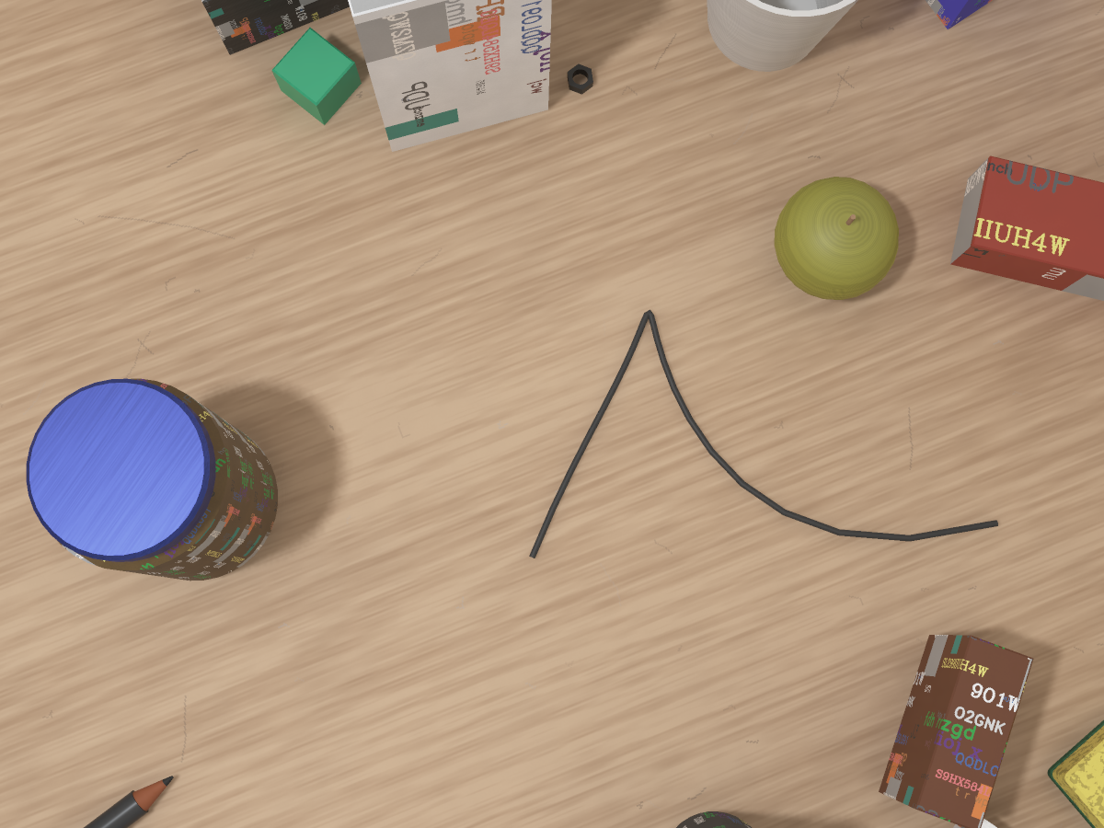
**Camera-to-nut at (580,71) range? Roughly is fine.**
The nut at (580,71) sits about 76 centimeters away.

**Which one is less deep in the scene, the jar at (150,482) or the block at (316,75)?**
The jar is closest.

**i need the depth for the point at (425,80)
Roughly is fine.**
Roughly 68 centimeters from the viewpoint.

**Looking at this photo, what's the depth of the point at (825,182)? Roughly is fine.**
That's 71 centimeters.

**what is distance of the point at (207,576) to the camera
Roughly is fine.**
The point at (207,576) sits about 70 centimeters away.

